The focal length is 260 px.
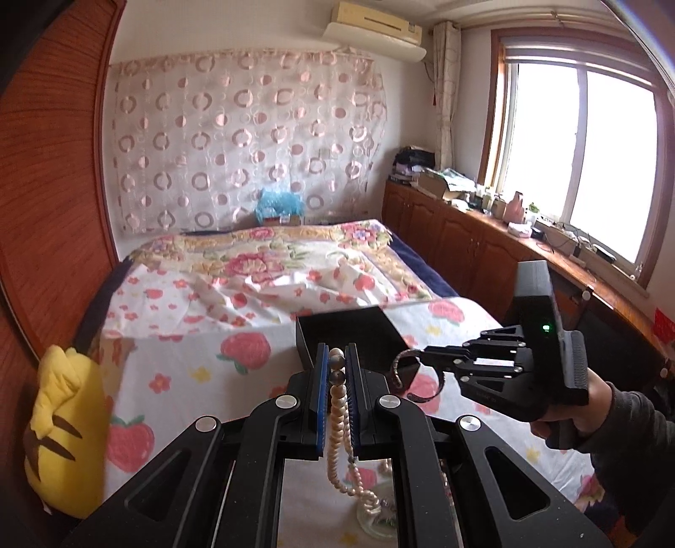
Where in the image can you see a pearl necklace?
[338,425]

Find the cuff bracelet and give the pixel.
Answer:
[405,371]

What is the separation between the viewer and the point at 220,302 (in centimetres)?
83.1

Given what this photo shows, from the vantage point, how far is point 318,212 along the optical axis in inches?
85.33

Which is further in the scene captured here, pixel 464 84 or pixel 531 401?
pixel 464 84

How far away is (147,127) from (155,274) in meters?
1.34

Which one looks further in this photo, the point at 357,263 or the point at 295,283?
the point at 357,263

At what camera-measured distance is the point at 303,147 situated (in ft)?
6.06

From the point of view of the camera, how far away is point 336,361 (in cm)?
12.7

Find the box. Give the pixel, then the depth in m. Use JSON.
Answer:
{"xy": [349, 332], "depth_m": 0.392}

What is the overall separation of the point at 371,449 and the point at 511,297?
1.54 m

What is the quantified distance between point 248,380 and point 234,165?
1883 mm

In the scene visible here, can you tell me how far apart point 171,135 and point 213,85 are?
48.3cm

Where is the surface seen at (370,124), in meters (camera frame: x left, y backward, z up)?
(-0.280, -1.872, 1.376)

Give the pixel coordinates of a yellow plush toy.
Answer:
(63, 425)

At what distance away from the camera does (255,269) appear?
1.09 meters

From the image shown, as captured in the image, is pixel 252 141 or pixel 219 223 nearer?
pixel 252 141

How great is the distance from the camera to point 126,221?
5.049 feet

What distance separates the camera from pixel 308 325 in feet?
1.19

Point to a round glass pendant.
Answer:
[375, 512]

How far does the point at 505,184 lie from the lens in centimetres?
162.8

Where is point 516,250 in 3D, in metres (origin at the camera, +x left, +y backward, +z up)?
(-0.986, -1.174, 0.202)
